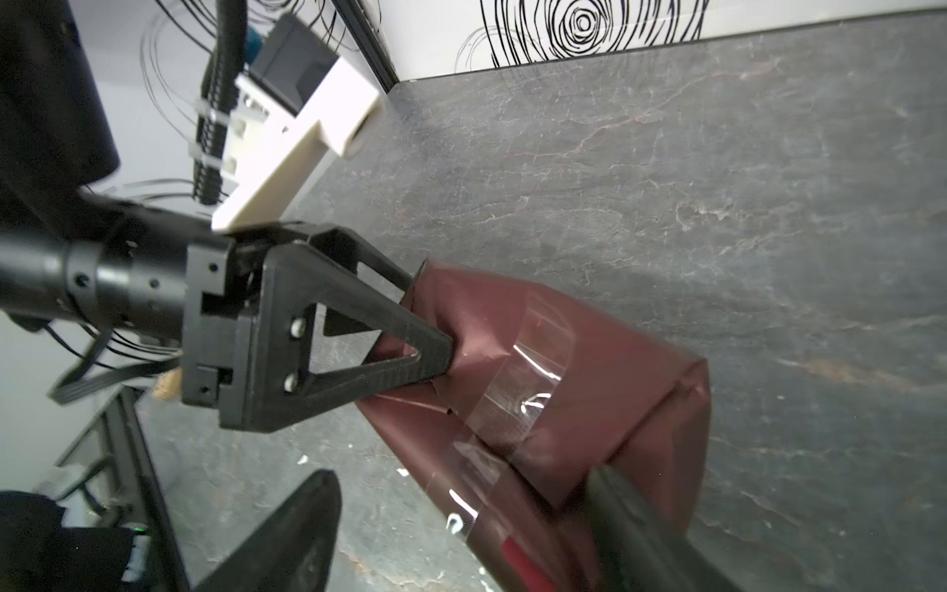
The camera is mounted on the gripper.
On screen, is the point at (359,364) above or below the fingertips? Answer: The point at (359,364) appears above the fingertips in the picture.
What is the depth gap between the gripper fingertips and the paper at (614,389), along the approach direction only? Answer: 2.1cm more.
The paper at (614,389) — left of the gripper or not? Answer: No.
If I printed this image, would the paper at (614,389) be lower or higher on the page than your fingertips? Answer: In the image, the paper at (614,389) appears higher than the fingertips.
